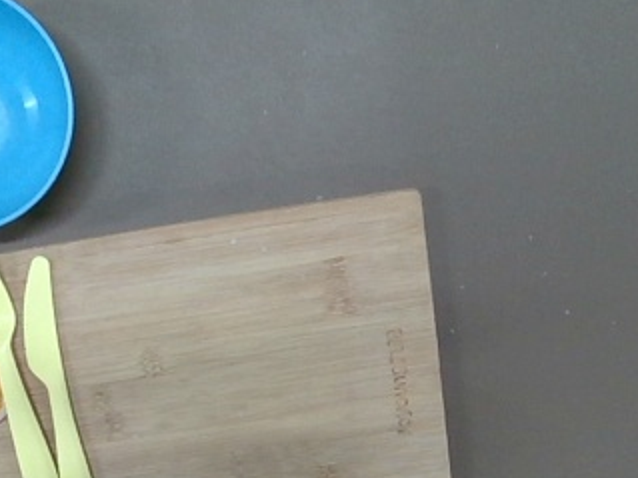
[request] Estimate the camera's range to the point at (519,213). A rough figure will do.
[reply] 51 cm
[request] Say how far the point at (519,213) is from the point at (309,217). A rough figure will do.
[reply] 13 cm
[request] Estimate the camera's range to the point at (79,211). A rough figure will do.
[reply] 48 cm
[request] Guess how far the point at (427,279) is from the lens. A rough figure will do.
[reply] 49 cm
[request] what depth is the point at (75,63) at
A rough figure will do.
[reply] 47 cm
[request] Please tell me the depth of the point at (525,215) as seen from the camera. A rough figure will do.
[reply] 51 cm
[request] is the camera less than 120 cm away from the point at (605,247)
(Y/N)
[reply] Y
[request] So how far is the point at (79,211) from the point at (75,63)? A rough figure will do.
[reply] 9 cm
